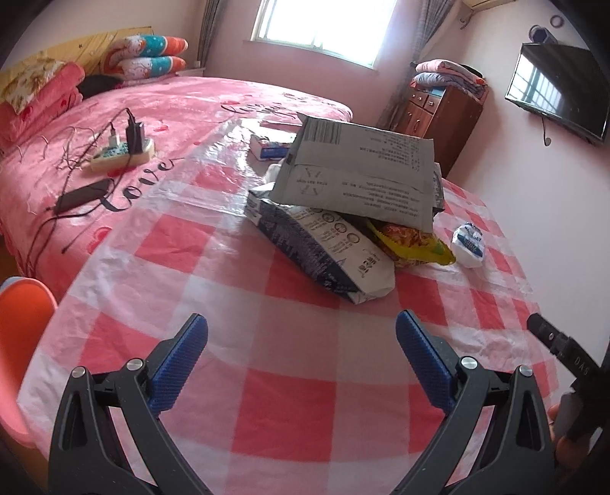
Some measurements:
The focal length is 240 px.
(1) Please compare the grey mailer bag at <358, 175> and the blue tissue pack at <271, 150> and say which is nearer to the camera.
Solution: grey mailer bag
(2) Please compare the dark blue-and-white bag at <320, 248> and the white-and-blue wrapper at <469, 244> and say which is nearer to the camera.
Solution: dark blue-and-white bag
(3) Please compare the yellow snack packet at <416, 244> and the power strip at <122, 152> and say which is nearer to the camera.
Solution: yellow snack packet
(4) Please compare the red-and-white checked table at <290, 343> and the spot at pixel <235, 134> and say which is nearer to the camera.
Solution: red-and-white checked table at <290, 343>
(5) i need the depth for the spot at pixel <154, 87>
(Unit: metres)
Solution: 1.004
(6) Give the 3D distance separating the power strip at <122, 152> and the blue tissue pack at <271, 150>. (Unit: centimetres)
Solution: 39.7
